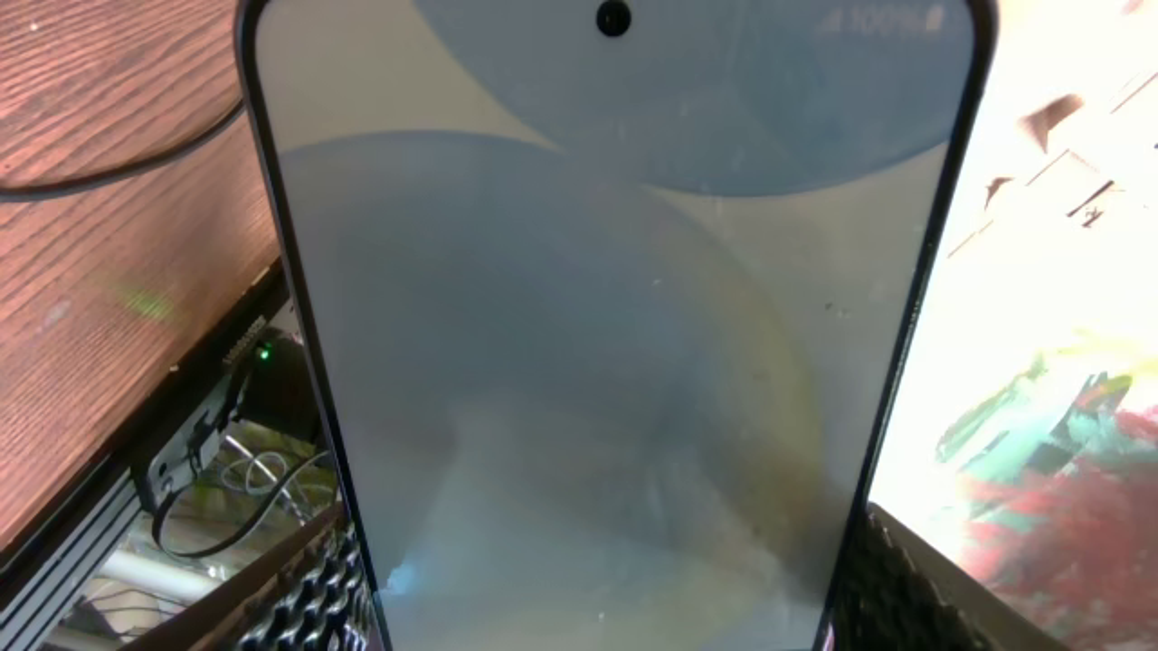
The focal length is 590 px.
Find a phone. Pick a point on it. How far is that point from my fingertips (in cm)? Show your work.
Where the fingertips would meet: pixel (574, 534), depth ≈ 9.5 cm
Phone: pixel (612, 190), depth ≈ 6.8 cm
Forward = object depth − fingertip depth = 6.8 − 9.5 = -2.7 cm
Right of the fingertips ≈ 0.5 cm
Down from the fingertips ≈ -4.9 cm
Total distance = √(forward² + right² + down²) = √((-2.7)² + 0.5² + (-4.9)²) = 5.6 cm
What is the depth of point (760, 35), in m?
0.061
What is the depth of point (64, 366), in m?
0.265
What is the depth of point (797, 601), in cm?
9.1
